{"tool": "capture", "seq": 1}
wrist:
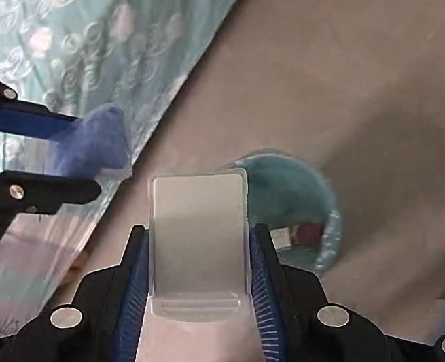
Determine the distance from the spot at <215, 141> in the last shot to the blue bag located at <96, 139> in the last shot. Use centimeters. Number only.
80.8
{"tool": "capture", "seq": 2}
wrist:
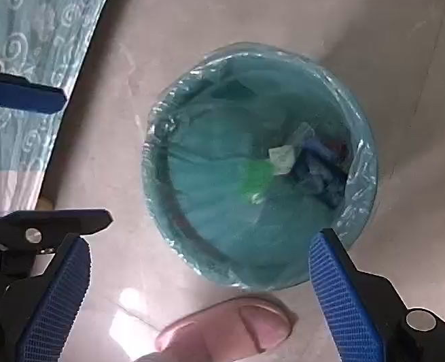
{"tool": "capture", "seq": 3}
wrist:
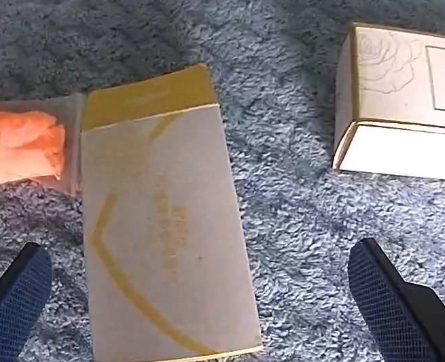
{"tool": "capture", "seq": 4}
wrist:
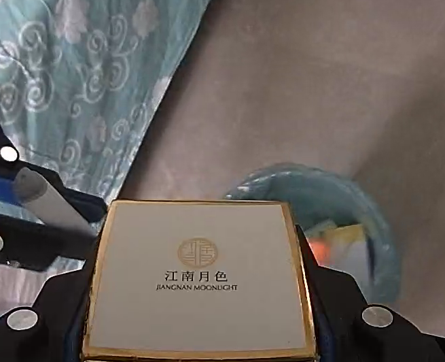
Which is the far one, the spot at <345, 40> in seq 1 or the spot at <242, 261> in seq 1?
spot at <345, 40> in seq 1
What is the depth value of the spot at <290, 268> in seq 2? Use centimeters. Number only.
40.9
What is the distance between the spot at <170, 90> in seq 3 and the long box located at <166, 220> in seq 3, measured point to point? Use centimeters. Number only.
5.5
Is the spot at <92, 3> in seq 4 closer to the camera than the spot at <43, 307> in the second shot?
no
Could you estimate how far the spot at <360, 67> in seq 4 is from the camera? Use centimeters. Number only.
73.9
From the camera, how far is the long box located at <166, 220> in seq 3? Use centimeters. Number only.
14.5
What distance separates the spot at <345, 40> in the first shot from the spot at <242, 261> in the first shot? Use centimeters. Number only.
98.5
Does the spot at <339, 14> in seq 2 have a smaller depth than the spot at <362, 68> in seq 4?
yes
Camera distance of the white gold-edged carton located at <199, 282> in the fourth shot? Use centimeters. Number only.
8.9
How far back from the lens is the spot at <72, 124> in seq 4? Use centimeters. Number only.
60.0
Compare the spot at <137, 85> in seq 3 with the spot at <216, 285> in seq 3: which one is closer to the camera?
spot at <216, 285> in seq 3
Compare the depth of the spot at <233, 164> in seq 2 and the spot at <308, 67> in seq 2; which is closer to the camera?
spot at <308, 67> in seq 2
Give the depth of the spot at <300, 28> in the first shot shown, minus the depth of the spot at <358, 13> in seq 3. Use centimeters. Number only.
81.2
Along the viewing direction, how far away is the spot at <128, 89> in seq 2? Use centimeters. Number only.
73.9
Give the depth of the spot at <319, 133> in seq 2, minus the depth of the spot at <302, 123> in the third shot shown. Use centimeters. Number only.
39.4
